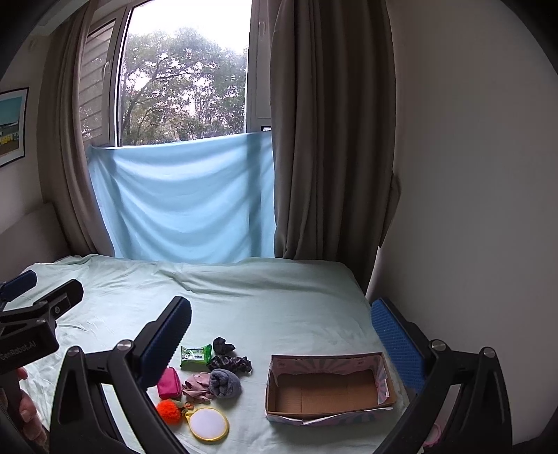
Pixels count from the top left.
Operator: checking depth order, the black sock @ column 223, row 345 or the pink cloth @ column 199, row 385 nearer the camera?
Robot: The pink cloth.
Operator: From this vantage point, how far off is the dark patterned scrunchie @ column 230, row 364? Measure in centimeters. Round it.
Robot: About 53 centimeters.
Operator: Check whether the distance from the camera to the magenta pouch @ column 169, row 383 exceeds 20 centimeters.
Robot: Yes.
